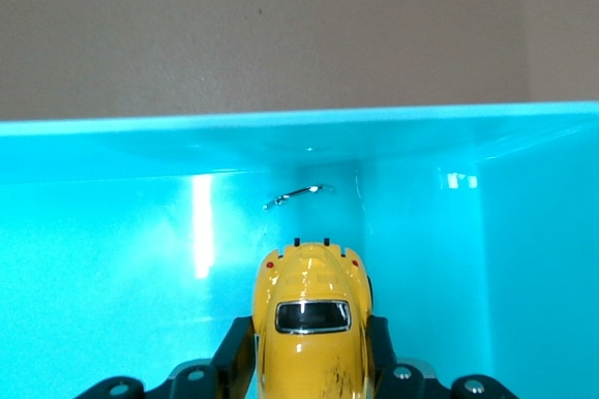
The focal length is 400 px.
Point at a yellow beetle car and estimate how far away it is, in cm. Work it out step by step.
Position in the image: (313, 297)
Endpoints: (257, 336), (365, 334)
Span in the image = sqrt((365 - 257)^2 + (336 - 334)^2) = 108 px
Real span: about 3.8 cm
Distance = focal length * real span / span in the image = 400 * 3.8 / 108 = 14.1 cm
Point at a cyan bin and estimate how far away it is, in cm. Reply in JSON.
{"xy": [490, 219], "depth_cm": 22.9}
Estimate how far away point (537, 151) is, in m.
0.196
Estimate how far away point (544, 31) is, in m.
0.237
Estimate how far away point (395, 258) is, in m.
0.225
